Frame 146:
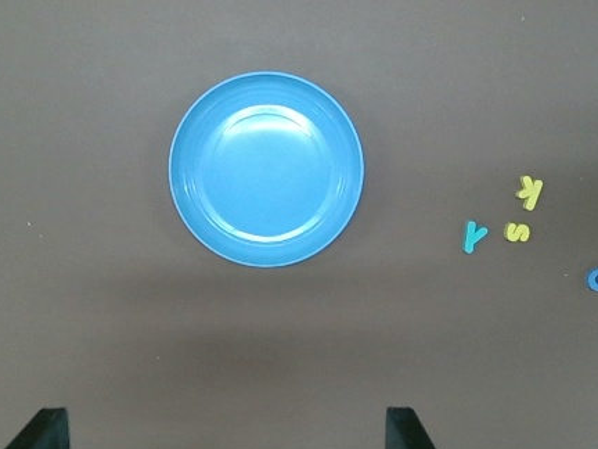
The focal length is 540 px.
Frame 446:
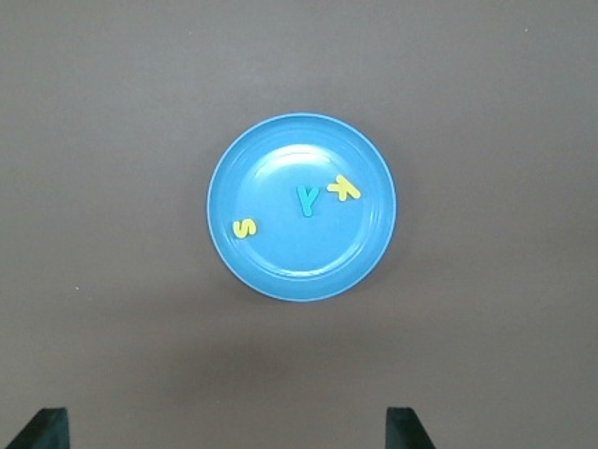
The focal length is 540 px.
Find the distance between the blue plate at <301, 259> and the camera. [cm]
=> 58.5 cm
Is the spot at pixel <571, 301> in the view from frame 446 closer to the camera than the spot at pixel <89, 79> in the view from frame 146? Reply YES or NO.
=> NO
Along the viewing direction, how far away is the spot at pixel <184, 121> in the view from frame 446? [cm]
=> 56.7 cm
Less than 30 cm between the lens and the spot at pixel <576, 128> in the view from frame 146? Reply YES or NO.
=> NO
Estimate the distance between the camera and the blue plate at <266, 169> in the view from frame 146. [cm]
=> 55.8 cm
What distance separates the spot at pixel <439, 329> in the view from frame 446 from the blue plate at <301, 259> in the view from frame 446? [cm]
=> 17.7 cm
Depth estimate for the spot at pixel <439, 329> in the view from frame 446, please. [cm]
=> 61.4 cm
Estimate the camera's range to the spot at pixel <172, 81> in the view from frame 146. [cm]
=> 54.7 cm
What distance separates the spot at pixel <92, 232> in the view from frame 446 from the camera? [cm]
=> 57.1 cm
